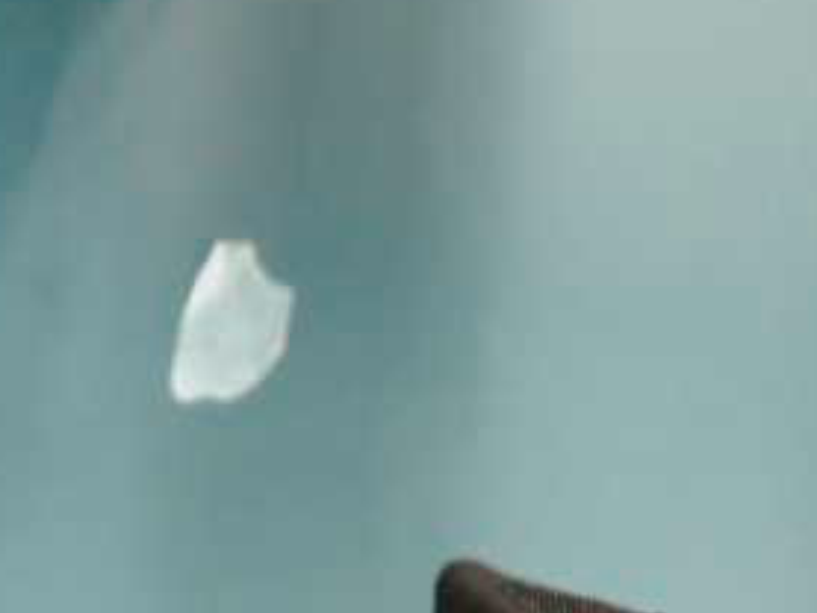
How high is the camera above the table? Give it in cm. The camera is at 20.7 centimetres.
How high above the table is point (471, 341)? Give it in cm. Its height is 0.0 centimetres.
